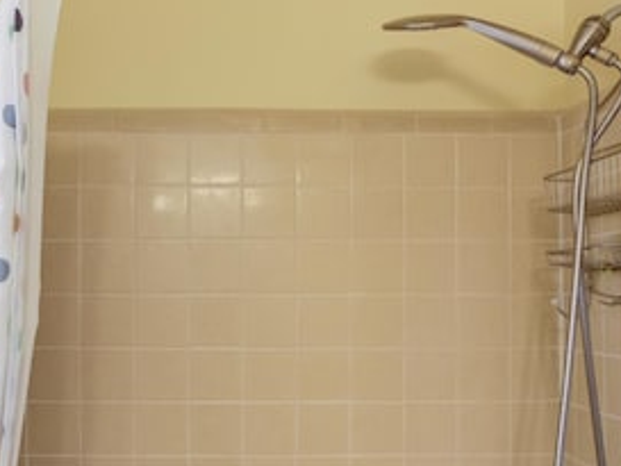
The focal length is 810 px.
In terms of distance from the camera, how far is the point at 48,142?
5.68ft

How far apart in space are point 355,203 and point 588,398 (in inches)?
24.1

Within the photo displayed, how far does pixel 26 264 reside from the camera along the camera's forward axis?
109cm

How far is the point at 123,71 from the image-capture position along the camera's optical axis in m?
1.78

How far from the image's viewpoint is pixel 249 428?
177 cm

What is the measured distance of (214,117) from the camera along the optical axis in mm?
1790

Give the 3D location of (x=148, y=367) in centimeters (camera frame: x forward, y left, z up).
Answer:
(175, 36, -29)

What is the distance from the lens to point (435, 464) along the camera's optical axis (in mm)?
1814

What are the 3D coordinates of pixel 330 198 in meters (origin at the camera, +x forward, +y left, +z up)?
(1.81, -0.04, 0.07)

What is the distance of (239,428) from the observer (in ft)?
5.80

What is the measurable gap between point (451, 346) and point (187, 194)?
0.67 metres

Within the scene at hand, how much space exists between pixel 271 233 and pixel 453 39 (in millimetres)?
591

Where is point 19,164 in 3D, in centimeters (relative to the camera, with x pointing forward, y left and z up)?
(102, 38, 9)

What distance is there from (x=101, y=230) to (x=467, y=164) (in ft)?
2.69

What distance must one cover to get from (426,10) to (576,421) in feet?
3.09

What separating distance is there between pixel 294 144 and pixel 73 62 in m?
0.52

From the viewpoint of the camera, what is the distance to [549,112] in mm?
1876

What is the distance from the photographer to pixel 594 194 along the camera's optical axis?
5.38 ft
